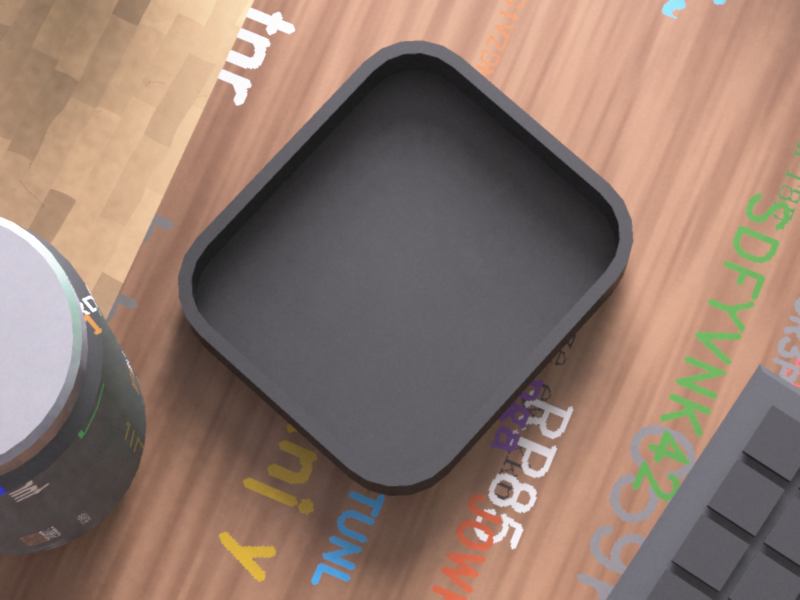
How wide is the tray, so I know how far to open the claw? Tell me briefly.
Just about 0.115m.

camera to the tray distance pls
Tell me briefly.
Looks like 0.752m.

